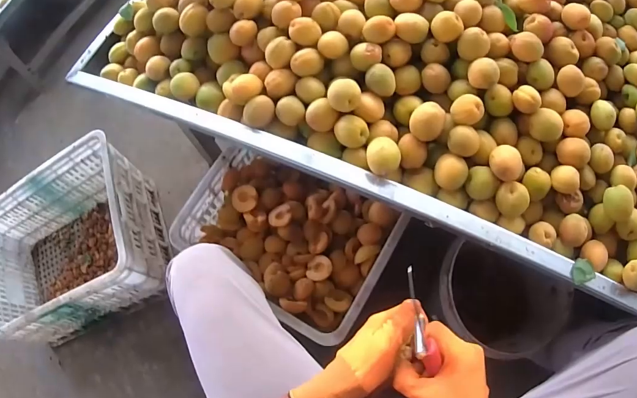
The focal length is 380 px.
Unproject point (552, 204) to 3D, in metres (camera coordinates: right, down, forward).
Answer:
(0.316, 0.003, 0.437)

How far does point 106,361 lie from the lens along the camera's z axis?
2.623 feet

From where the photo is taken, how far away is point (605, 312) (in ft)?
1.502

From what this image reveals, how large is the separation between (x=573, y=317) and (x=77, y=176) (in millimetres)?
1103

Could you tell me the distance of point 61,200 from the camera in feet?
2.692

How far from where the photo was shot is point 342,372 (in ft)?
1.014

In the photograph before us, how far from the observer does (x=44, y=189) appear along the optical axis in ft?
2.480

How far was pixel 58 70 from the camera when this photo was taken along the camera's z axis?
1130mm

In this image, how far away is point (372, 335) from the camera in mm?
321

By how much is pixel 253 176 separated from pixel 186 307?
0.307 meters

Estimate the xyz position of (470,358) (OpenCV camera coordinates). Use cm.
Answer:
(13.5, 14.1, 29.1)

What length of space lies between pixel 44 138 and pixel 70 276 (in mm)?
546

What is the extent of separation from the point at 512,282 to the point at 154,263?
81.5 cm

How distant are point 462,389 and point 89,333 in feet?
3.030

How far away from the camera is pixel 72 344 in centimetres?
81.9

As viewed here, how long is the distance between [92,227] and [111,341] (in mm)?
314

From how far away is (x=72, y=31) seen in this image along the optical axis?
109.6 cm

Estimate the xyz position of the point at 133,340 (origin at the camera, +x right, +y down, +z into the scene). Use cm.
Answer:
(-47.0, 34.7, 81.5)
